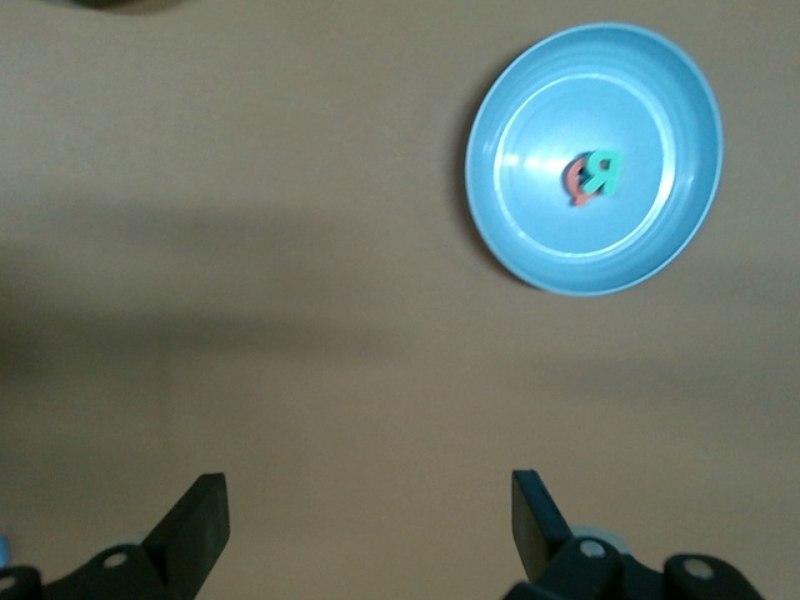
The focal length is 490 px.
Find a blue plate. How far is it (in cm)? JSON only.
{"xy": [595, 144], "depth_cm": 37.8}
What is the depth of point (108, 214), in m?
0.377
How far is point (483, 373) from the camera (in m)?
0.422
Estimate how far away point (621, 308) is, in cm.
41.5
